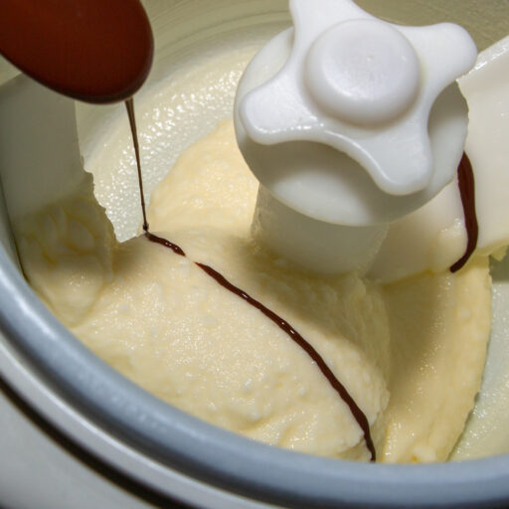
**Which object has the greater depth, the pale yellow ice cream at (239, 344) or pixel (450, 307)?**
Pixel (450, 307).

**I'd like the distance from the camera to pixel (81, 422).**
About 242 mm.

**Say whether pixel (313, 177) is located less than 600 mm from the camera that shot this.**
Yes.

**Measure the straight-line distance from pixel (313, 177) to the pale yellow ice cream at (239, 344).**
About 50 mm.

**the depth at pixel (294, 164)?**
About 276 mm.

